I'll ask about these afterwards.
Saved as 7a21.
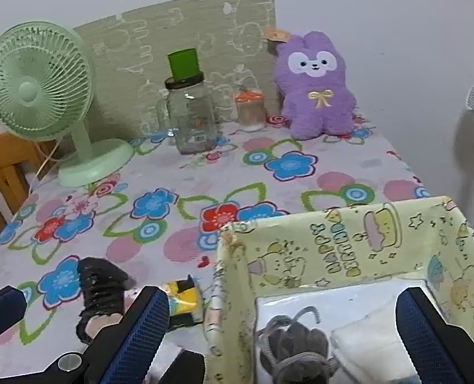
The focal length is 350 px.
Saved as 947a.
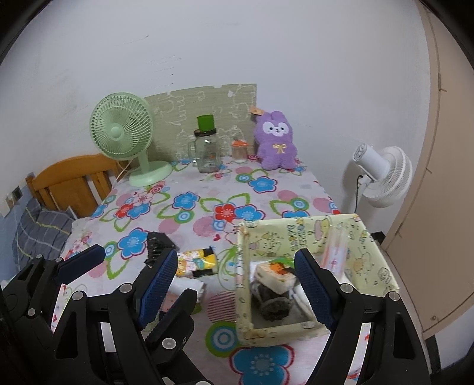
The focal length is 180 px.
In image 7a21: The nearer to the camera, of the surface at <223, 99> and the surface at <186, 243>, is the surface at <186, 243>.
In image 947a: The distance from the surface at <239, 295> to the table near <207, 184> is 16.2 in.
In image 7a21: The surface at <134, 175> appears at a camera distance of 23.9 in.
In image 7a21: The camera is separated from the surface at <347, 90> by 23.5 in.
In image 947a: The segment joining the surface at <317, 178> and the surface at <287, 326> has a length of 30.3 in.
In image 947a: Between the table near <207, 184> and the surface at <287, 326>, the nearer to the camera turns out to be the surface at <287, 326>.
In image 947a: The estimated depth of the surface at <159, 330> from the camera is 2.8 in.
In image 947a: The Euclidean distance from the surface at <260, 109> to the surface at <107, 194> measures 31.3 in.
